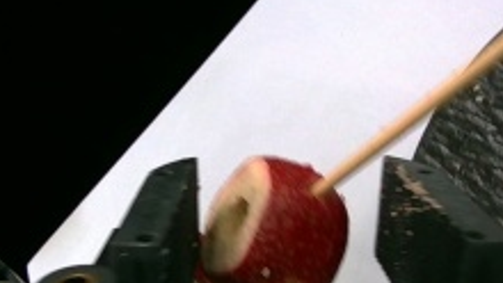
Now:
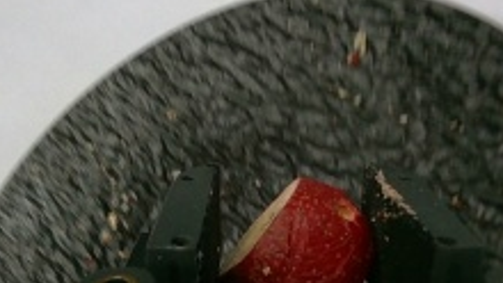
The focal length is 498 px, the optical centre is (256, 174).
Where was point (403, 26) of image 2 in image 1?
out of view
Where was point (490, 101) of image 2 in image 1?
out of view
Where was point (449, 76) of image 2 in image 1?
out of view
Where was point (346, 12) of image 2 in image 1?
out of view
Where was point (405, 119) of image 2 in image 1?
out of view
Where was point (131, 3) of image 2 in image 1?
out of view
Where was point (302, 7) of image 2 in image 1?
out of view
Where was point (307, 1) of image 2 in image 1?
out of view
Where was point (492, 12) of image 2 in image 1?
out of view
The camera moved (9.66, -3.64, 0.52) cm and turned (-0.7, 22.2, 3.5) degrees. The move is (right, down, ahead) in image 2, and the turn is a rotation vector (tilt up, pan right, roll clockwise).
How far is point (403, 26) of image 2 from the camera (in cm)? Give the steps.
Same point in image 1: out of view, so can't triangulate
Estimated depth ≈ 15.4 cm
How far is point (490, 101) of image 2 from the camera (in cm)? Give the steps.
Same point in image 1: out of view, so can't triangulate
Estimated depth ≈ 12.7 cm
